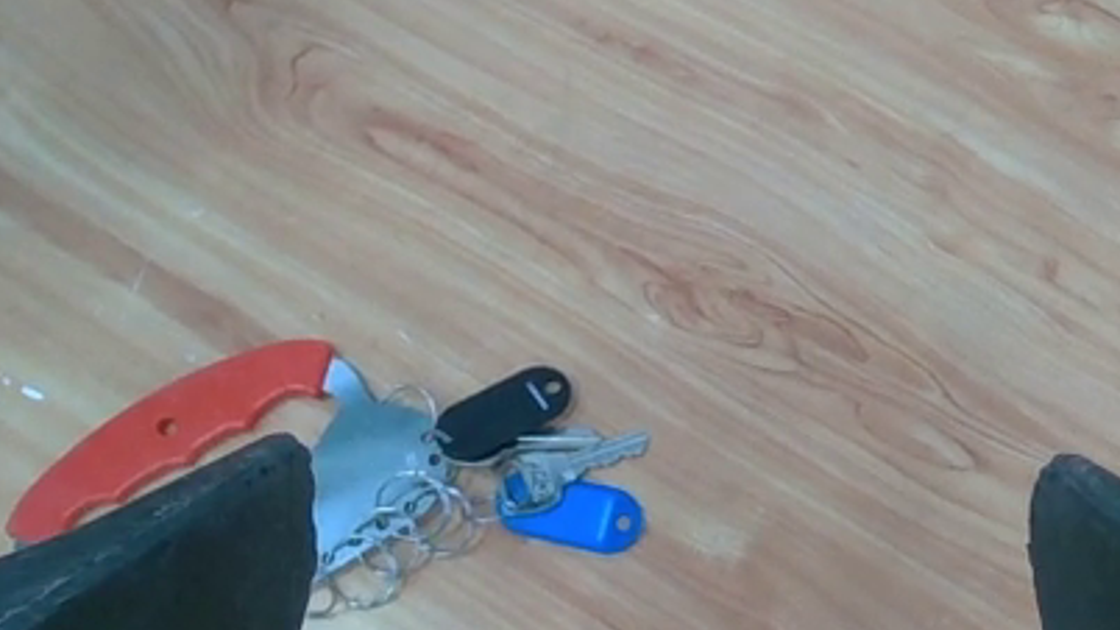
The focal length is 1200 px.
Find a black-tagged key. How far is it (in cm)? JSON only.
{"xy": [527, 400], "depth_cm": 40.8}
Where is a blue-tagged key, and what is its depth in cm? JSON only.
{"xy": [594, 522], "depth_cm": 39.6}
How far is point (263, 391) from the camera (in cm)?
40.9
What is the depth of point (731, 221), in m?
0.443
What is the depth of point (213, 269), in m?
0.431
